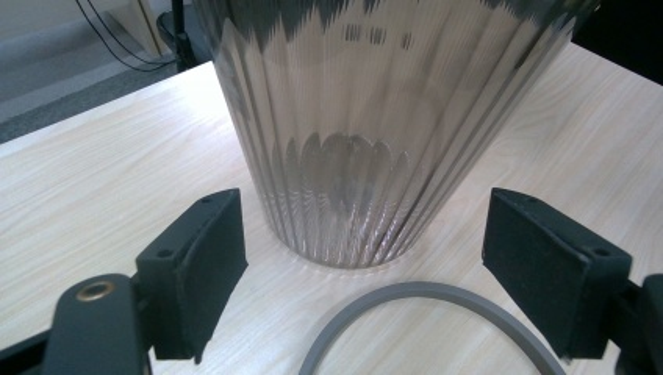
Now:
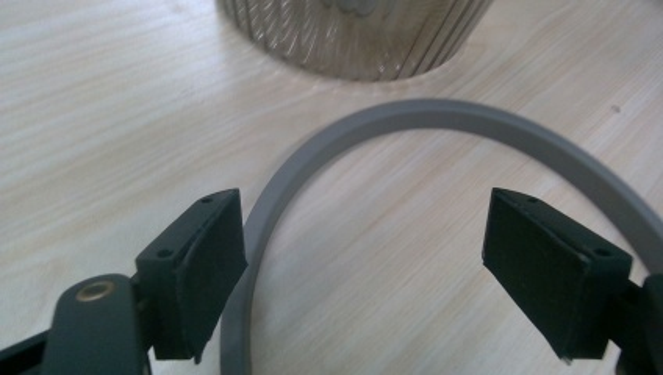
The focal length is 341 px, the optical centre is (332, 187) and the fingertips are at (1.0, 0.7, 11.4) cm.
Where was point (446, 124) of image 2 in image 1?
[415, 293]
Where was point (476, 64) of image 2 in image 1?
[437, 238]
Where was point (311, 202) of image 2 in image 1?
[331, 361]
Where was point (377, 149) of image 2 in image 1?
[370, 317]
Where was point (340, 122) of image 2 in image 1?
[347, 300]
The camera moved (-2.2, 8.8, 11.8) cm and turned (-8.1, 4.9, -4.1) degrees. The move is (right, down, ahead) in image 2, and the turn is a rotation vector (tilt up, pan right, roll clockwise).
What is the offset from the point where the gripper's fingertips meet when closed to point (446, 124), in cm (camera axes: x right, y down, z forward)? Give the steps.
Match in image 1: (415, 293)
Lens distortion: small
With the camera's turn undone = (415, 293) rotated by (8.1, -4.9, 4.1) degrees = (377, 245)
Shift in y = 245 - 124 = 121 px
Pixels from centre = 245 - 187 = 58 px
Depth = (focal length * move down - pixels from centre * move ahead) / shift = (341 * 8.8 - 58 * 11.8) / 121 = (3000.8 - 684.4) / 121 = 2316.4 / 121 = 19.1 cm
Right of the camera = (x - centre x) * depth / focal length = (446 - 332) * 19.1 / 341 = 6.4 cm
Down from the camera = (y - centre y) * depth / focal length = (124 - 187) * 19.1 / 341 = -3.5 cm
From the fingertips = (right, down, depth) - fingertips = (6.4, -3.5, 19.1) - (1.0, 0.7, 11.4) = (5.4, -4.2, 7.7) cm
Between the fingers? no
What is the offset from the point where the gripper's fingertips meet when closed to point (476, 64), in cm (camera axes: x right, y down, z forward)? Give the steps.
Match in image 1: (437, 238)
Lens distortion: small
With the camera's turn undone = (437, 238) rotated by (8.1, -4.9, 4.1) degrees = (403, 195)
Shift in y = 195 - 64 = 131 px
Pixels from centre = 195 - 187 = 8 px
Depth = (focal length * move down - pixels from centre * move ahead) / shift = (341 * 8.8 - 8 * 11.8) / 131 = (3000.8 - 94.4) / 131 = 2906.4 / 131 = 22.2 cm
Right of the camera ≈ 9.5 cm
Down from the camera ≈ -8.1 cm
From the fingertips = (right, down, depth) - fingertips = (9.5, -8.1, 22.2) - (1.0, 0.7, 11.4) = (8.5, -8.8, 10.8) cm
Between the fingers? no
